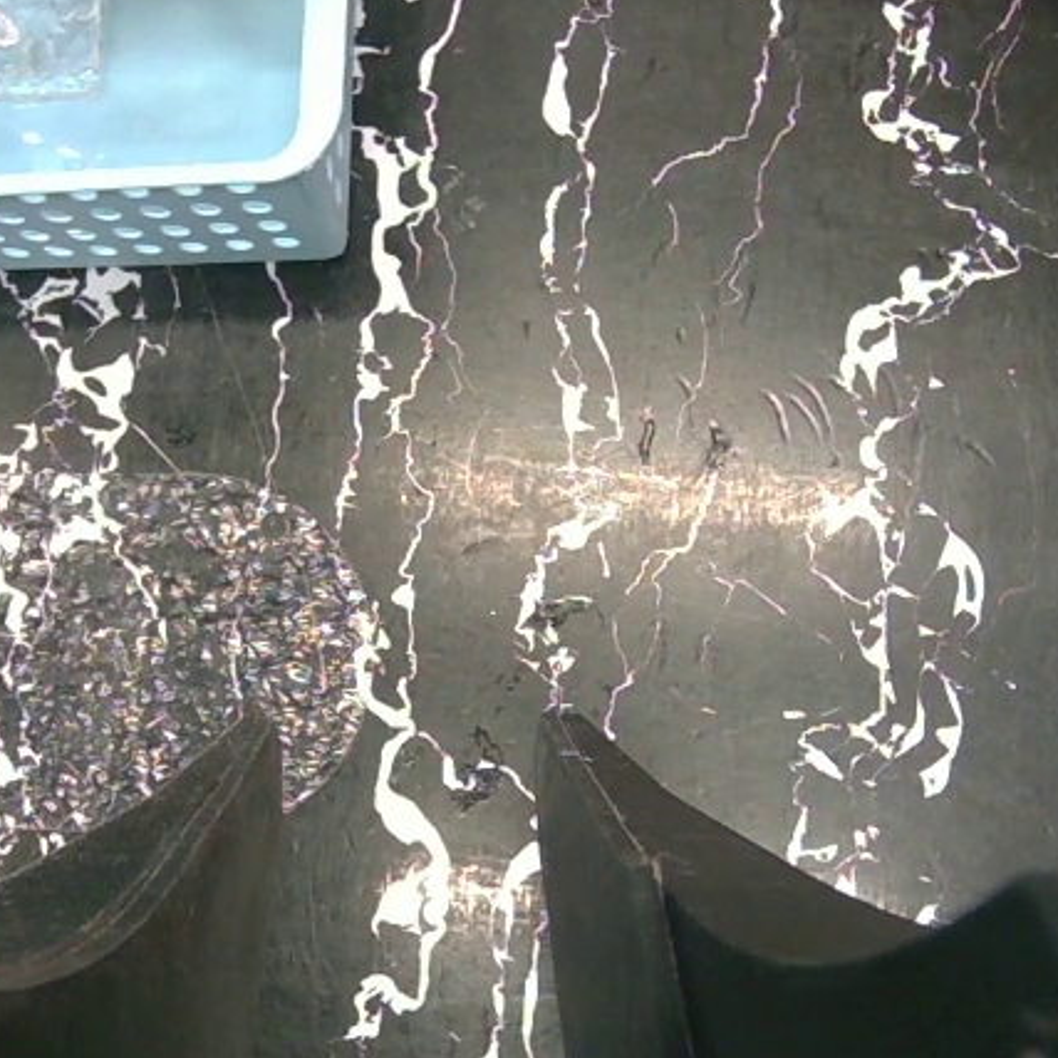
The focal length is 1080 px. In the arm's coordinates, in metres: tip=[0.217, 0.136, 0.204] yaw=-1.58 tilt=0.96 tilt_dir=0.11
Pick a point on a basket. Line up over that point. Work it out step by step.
Basket: pixel (214, 120)
Where the gripper would land: (493, 695)
Error right in the image ≈ -0.089 m
Error up in the image ≈ 0.191 m
Image right, in the arm's axes = (cos(yaw), sin(yaw)) = (cos(-1.58), sin(-1.58)) = (-0.009, -1.000)
Image up, in the arm's axes = (-sin(yaw), cos(yaw)) = (1.000, -0.009)
Move = error right × image right + error up × image up = -0.089 × (-0.009, -1.000) + 0.191 × (1.000, -0.009) = (0.192, 0.087) m
Goal = tip + move = (0.217, 0.136) + (0.192, 0.087) = (0.409, 0.223) m
Length of the move = √(0.192² + 0.087²) = 0.211 m
Lined up before moving (within 0.02 m)? 0.211 ≥ 0.02, so no
